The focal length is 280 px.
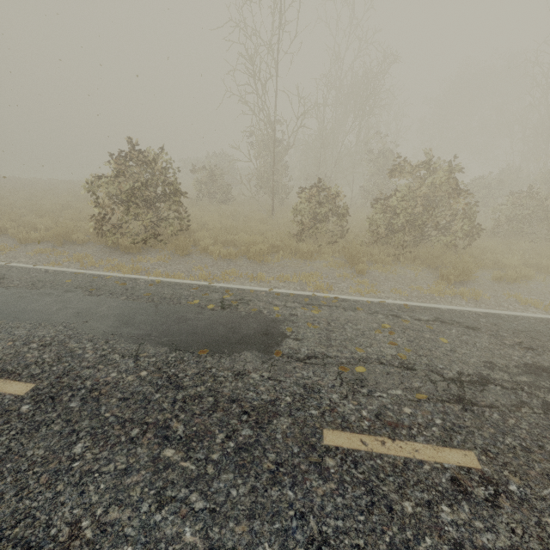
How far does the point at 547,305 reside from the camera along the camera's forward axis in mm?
6316

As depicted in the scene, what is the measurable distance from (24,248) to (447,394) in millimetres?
11796

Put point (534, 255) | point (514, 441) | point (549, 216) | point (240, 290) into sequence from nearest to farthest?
point (514, 441) < point (240, 290) < point (534, 255) < point (549, 216)

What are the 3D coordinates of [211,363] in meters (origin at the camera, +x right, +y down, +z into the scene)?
(-0.89, 1.23, 3.86)

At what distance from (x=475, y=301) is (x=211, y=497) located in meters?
6.96

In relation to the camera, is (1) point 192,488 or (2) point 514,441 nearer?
(1) point 192,488

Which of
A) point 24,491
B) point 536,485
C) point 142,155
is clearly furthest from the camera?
point 142,155

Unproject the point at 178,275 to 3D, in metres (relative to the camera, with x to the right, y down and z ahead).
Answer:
(-2.43, 0.01, 6.91)

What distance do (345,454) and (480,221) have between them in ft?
52.6

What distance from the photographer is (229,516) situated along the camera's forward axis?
2.22 meters

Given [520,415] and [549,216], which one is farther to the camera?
[549,216]

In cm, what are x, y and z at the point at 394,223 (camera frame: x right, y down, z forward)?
(399, -174, 922)

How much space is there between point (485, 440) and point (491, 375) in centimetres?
130

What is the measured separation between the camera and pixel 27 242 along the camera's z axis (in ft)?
30.7

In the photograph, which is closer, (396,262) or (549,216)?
(396,262)

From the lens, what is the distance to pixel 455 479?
2.54 metres

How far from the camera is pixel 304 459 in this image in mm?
2652

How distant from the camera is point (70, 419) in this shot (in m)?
2.95

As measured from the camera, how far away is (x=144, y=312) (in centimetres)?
509

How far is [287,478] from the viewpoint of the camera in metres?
2.49

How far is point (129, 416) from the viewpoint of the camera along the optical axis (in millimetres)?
3012

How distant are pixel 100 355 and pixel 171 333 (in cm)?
99

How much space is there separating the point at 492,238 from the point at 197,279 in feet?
40.9
